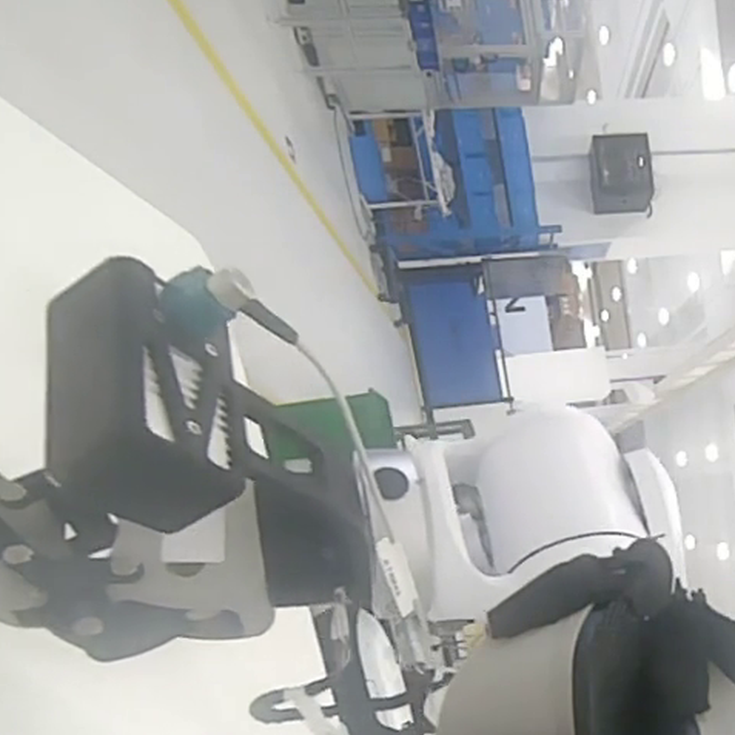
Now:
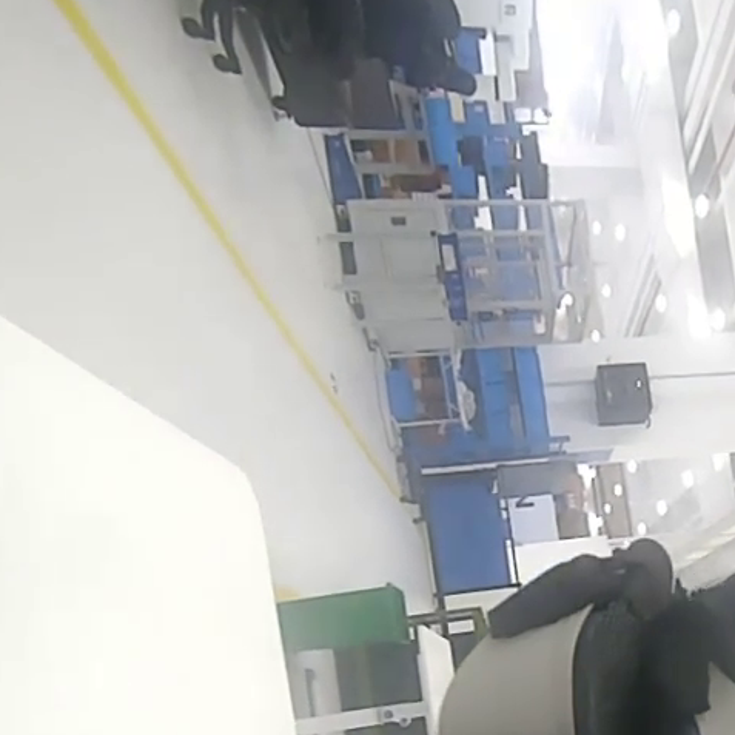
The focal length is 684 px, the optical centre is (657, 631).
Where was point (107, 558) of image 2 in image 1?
hidden
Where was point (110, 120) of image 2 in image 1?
out of view
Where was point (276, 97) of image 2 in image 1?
out of view
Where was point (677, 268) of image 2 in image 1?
[688, 5]
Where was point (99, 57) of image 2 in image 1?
out of view
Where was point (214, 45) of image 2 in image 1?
out of view
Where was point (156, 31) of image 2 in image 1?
out of view
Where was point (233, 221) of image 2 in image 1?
out of view
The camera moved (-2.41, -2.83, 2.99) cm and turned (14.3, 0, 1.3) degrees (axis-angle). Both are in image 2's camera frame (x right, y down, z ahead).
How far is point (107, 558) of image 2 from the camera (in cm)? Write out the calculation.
In image 1: hidden, so can't triangulate
Depth ≈ 46.2 cm
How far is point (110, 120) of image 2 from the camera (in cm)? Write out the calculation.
In image 1: out of view, so can't triangulate
Depth ≈ 192.8 cm
